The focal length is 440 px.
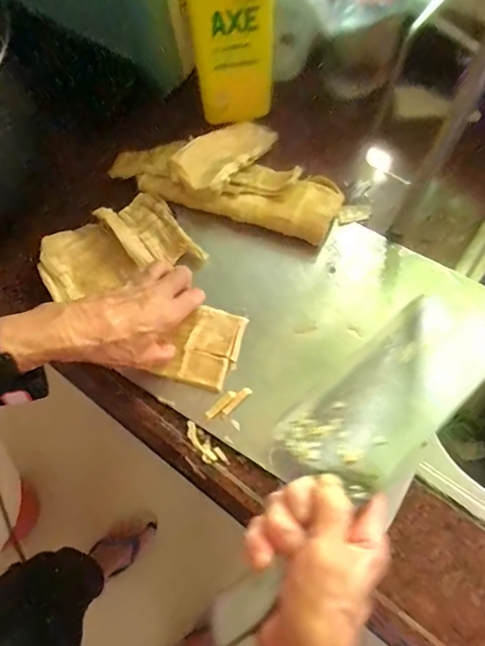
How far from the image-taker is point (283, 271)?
493mm

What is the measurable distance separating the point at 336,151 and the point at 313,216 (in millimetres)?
230

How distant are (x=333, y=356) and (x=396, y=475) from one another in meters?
0.12

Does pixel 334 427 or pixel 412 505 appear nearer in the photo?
pixel 334 427

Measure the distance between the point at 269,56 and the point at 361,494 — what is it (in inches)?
18.77

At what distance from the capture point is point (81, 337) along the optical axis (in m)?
0.34

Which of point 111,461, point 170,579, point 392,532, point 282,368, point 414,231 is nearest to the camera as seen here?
point 392,532

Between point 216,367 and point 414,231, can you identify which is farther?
point 414,231

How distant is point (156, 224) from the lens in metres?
0.49

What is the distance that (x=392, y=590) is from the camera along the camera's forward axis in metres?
0.36

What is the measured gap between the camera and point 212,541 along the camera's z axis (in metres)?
1.10

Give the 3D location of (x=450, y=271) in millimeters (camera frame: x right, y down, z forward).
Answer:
(223, -55, 478)

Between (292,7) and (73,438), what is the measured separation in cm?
133.4

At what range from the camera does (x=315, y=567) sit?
0.25 meters

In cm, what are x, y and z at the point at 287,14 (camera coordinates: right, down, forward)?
(5.3, -35.8, 51.6)

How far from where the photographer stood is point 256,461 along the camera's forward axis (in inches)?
15.98

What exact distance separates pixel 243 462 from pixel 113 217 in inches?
11.39

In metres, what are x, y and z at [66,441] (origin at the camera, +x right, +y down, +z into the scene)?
(-0.570, 0.384, 1.437)

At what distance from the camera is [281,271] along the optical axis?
493 mm

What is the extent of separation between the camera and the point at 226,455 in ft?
1.35

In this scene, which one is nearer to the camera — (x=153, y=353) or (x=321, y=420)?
(x=321, y=420)

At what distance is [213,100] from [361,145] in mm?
226

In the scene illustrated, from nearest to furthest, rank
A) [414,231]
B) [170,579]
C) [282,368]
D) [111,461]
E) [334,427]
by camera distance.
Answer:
1. [334,427]
2. [282,368]
3. [414,231]
4. [170,579]
5. [111,461]
